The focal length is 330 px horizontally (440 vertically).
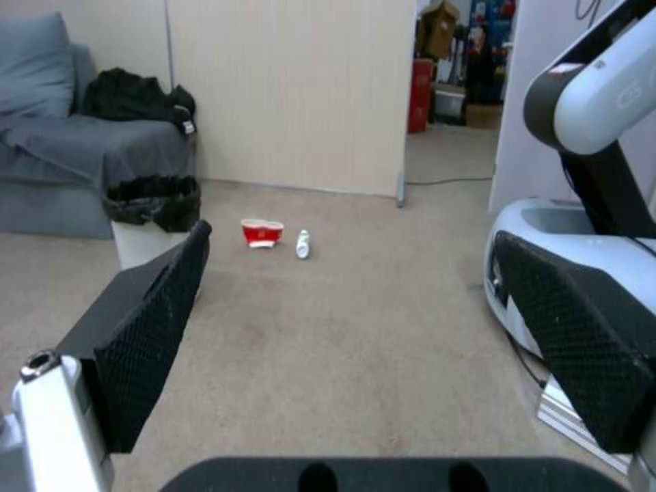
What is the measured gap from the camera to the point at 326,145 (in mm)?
1846

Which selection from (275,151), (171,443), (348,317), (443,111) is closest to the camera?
(171,443)

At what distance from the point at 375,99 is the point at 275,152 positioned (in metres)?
0.59

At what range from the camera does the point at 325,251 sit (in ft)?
4.24

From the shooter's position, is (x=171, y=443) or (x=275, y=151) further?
(x=275, y=151)

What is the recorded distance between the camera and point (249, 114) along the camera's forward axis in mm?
1860

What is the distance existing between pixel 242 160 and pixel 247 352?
50.41 inches

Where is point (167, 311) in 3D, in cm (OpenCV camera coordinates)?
(-4.3, 1.3, 8.9)

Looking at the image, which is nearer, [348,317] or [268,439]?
[268,439]

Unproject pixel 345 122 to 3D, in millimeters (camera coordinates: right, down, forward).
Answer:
(84, -498, 1800)

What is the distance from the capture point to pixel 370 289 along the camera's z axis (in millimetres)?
1082

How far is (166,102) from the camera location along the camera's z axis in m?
1.80

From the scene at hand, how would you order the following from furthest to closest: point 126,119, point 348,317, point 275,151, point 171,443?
point 275,151 > point 126,119 > point 348,317 > point 171,443

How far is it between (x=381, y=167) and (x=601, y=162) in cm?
115.0

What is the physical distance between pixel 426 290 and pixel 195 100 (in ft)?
4.95

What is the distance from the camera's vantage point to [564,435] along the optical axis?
2.174ft

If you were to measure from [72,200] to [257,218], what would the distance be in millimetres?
707

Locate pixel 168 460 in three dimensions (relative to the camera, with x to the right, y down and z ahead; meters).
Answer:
(-0.290, 0.289, 0.597)

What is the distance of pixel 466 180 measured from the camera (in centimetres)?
222.1

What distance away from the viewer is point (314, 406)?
2.312 ft

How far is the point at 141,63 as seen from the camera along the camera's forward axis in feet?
6.08

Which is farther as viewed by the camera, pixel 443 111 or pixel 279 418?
pixel 443 111

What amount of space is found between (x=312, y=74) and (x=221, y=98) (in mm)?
528
